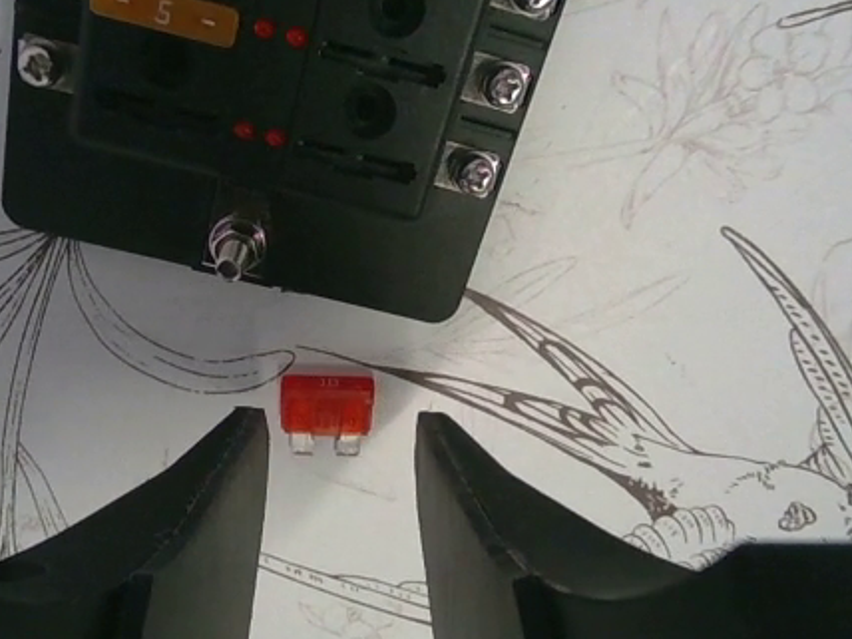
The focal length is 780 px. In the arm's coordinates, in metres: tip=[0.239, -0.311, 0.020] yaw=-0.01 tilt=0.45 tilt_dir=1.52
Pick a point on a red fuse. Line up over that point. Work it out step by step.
Red fuse: pixel (325, 407)
Spot straight below the gripper: (313, 401)
Offset right in the image: about 0.003 m
Offset up in the image: about -0.001 m
Image right, in the arm's axes = (cos(yaw), sin(yaw)) = (cos(-0.01), sin(-0.01)) = (1.000, -0.010)
Image up, in the arm's axes = (-sin(yaw), cos(yaw)) = (0.010, 1.000)
Move = offset right * image right + offset up * image up = 0.003 * (1.000, -0.010) + (-0.001) * (0.010, 1.000) = (0.003, -0.001) m
Target = tip + move = (0.239, -0.311) + (0.003, -0.001) = (0.242, -0.312) m
Distance to move = sqrt(0.003^2 + (-0.001)^2) = 0.003 m
Lined up already (within 0.02 m)? 0.003 < 0.02, so yes
